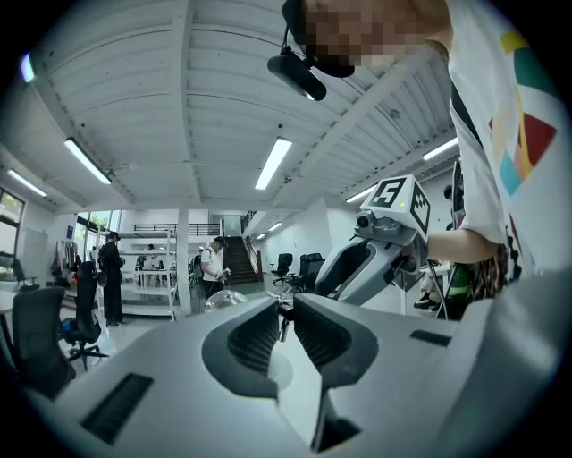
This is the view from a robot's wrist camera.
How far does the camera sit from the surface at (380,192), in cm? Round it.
Somewhere near 18 centimetres.
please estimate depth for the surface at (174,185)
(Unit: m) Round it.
Maybe 2.72 metres.
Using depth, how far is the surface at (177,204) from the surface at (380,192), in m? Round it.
4.44 metres
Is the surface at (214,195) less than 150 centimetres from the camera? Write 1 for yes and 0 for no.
0
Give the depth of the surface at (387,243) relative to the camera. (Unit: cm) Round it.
It's 15 centimetres away.
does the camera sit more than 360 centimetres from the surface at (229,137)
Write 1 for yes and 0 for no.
0
